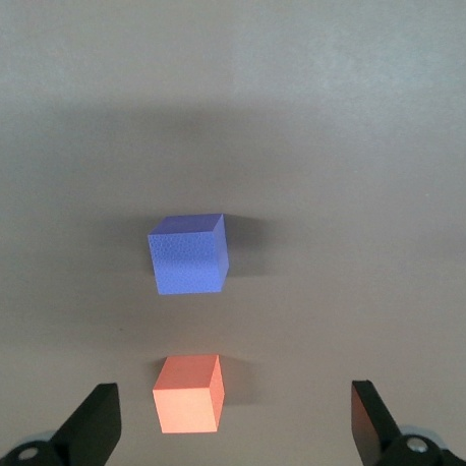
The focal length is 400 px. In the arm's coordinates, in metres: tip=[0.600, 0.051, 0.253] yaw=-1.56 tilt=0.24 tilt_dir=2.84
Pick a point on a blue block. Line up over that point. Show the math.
Blue block: at (188, 244)
Spot straight below the gripper: (267, 221)
Offset right in the image ≈ -0.067 m
Offset up in the image ≈ -0.005 m
Image right, in the arm's axes = (cos(yaw), sin(yaw)) = (cos(-1.56), sin(-1.56)) = (0.011, -1.000)
Image up, in the arm's axes = (-sin(yaw), cos(yaw)) = (1.000, 0.011)
Move = offset right × image right + offset up × image up = -0.067 × (0.011, -1.000) + (-0.005) × (1.000, 0.011) = (-0.006, 0.067) m
Target = tip + move = (0.600, 0.051) + (-0.006, 0.067) = (0.594, 0.118) m
Distance to move = √((-0.006)² + 0.067²) = 0.067 m
Lined up before the move (within 0.02 m)? 0.067 ≥ 0.02, so no
